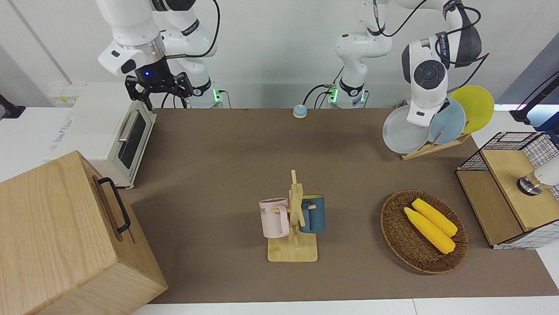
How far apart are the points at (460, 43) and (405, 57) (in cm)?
12.6
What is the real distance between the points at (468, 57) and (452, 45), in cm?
5.0
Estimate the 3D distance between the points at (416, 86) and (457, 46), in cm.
13.6
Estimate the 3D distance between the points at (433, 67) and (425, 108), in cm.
15.1
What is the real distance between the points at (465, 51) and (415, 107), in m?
0.182
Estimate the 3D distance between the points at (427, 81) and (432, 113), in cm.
14.9
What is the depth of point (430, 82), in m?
0.660
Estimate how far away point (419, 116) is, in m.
0.792
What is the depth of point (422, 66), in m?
0.667
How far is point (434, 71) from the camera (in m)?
0.655
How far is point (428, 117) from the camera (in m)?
0.780
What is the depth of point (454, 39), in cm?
67.4
